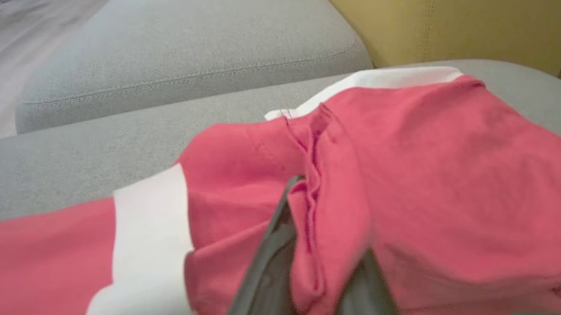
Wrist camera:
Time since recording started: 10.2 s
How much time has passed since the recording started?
10.2 seconds have passed since the recording started.
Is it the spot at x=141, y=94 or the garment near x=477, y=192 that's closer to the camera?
garment near x=477, y=192
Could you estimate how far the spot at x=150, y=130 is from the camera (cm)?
27.8
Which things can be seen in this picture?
There is a piece of clothing held by gripper fingers, a cushioned seat, a padded surface behind it and a bit of floor.
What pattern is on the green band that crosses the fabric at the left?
The band at the left is plain white, not green, and it has no visible pattern.
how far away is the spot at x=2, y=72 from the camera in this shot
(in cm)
152.9
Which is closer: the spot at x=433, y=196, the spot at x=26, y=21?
spot at x=433, y=196
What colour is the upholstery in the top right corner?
Mustard yellow
